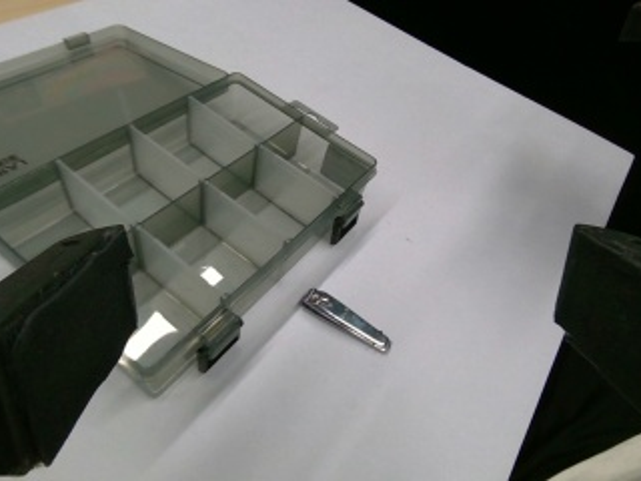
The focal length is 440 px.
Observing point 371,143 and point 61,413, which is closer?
point 61,413

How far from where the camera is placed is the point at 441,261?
309mm

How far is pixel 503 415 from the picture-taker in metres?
0.247

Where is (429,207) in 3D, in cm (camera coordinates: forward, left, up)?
(34.0, -8.5, 2.6)

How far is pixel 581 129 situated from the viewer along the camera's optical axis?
18.35 inches

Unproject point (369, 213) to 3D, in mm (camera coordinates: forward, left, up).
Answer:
(322, -36, 20)

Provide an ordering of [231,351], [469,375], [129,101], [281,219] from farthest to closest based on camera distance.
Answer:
[129,101] > [281,219] > [469,375] > [231,351]

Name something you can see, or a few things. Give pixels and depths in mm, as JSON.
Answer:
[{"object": "box", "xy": [175, 201], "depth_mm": 237}, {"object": "clipper", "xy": [347, 321], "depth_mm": 254}]

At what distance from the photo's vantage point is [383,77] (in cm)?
44.4

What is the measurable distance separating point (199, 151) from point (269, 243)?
116mm

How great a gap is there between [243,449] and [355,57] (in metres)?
0.392

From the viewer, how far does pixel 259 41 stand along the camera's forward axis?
434 millimetres

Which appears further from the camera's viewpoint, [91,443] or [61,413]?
[91,443]

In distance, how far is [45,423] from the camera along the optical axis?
0.198 feet

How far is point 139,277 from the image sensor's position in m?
0.248

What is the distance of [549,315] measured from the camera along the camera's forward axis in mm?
300

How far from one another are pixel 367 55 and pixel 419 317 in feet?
1.027

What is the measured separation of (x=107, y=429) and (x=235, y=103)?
23.9cm
